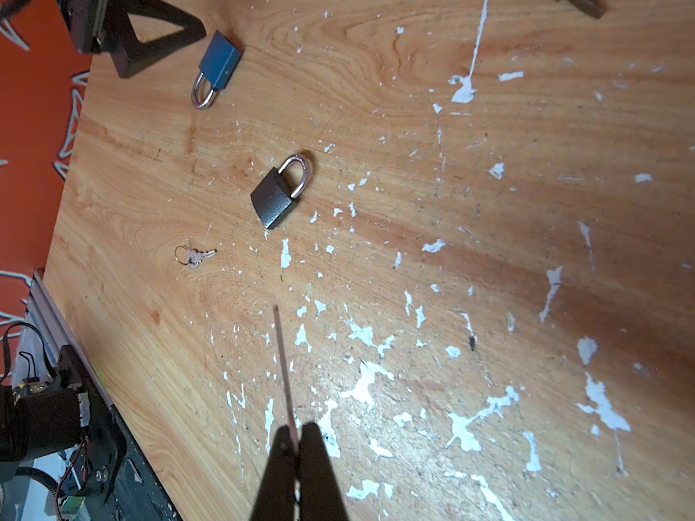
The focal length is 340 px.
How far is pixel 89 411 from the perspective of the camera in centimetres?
35.8

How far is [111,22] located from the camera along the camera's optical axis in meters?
0.20

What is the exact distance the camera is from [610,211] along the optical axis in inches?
6.07

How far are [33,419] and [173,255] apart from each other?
226mm

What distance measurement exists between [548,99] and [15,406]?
0.51 meters

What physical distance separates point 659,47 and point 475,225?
0.09 metres

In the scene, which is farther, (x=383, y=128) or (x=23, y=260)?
(x=23, y=260)

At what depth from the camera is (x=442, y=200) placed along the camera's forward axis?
0.614 feet

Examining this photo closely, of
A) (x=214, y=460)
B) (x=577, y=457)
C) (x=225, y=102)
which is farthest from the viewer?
(x=225, y=102)

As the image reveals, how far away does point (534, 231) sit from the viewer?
0.17m

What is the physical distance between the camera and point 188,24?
0.807 feet

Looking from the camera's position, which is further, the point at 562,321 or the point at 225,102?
the point at 225,102

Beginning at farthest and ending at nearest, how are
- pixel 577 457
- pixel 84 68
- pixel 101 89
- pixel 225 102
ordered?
pixel 84 68 → pixel 101 89 → pixel 225 102 → pixel 577 457

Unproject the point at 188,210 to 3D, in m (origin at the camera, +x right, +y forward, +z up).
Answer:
(-0.152, 0.302, 0.044)

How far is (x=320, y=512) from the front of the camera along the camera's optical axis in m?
0.07

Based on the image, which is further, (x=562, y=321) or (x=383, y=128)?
(x=383, y=128)

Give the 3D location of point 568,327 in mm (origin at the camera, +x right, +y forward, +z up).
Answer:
(90, 158, -26)

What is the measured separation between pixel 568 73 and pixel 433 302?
0.11m

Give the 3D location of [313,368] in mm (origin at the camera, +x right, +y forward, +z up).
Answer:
(-24, 220, -65)

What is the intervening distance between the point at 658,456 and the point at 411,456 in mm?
94

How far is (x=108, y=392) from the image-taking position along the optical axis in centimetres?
35.9

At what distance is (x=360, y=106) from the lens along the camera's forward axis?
0.709ft

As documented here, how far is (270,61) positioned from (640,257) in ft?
0.83
